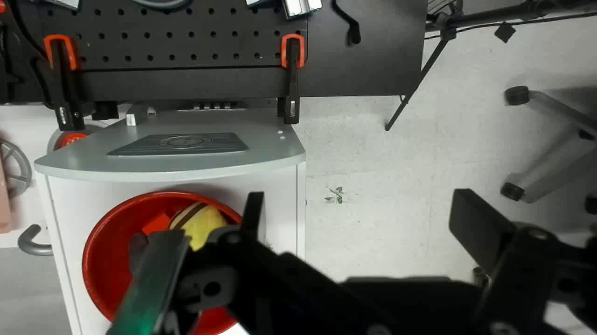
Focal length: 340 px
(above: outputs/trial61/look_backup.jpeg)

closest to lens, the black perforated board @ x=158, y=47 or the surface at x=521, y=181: The black perforated board @ x=158, y=47.
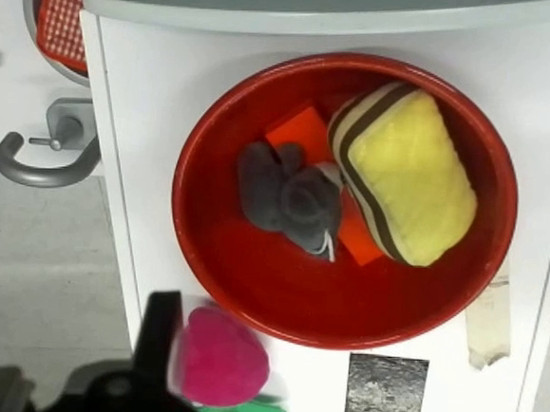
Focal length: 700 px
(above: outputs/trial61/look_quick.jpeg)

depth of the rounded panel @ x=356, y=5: 0.29 m.
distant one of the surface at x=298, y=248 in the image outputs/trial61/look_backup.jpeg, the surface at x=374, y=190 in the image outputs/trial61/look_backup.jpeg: The surface at x=374, y=190 in the image outputs/trial61/look_backup.jpeg.
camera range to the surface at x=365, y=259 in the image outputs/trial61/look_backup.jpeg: 1.36 m.
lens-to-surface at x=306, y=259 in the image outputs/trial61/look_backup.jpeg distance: 1.34 m.
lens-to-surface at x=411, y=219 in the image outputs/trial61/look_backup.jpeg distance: 1.32 m.
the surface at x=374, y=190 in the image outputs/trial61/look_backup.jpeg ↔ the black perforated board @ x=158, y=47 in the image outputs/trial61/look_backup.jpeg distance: 1.00 m.
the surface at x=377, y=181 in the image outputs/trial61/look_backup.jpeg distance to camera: 1.26 m.
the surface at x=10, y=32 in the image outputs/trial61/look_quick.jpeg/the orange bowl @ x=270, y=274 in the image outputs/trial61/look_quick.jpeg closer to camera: The orange bowl @ x=270, y=274 in the image outputs/trial61/look_quick.jpeg.
